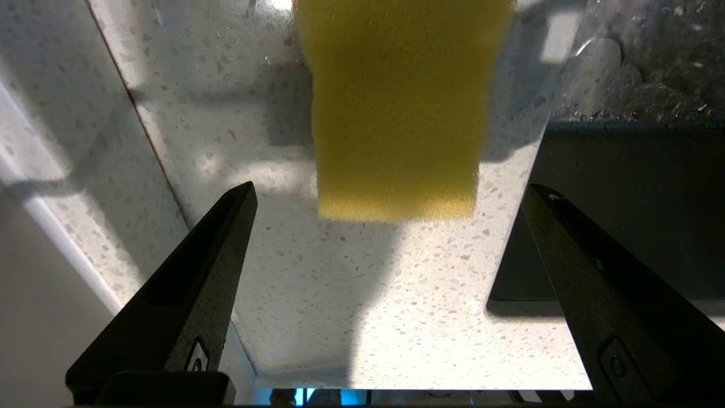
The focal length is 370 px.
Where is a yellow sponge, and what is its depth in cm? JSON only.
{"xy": [401, 52], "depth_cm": 10.4}
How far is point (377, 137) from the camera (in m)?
0.12
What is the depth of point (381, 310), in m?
0.22
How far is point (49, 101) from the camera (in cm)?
10.1
